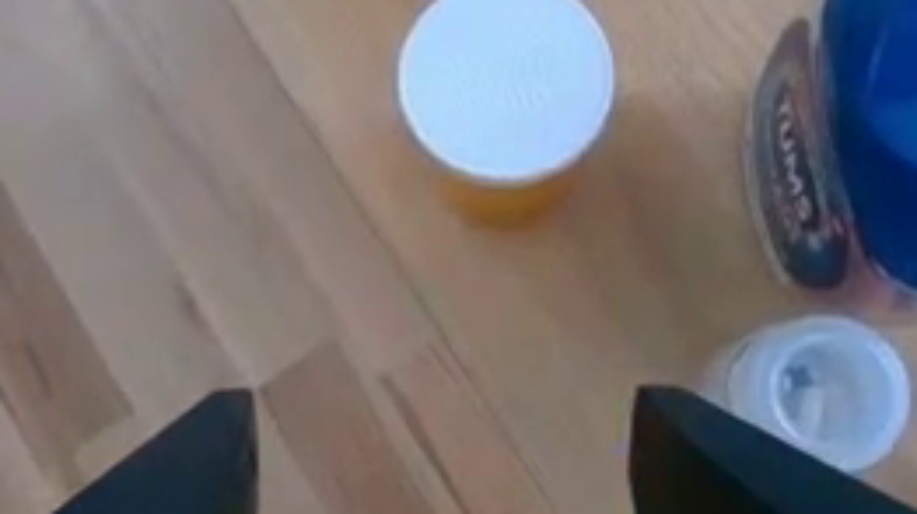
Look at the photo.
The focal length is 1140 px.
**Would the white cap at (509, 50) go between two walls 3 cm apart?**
no

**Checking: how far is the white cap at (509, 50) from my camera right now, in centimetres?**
Along the camera's viewing axis, the white cap at (509, 50) is 23.9 cm out.

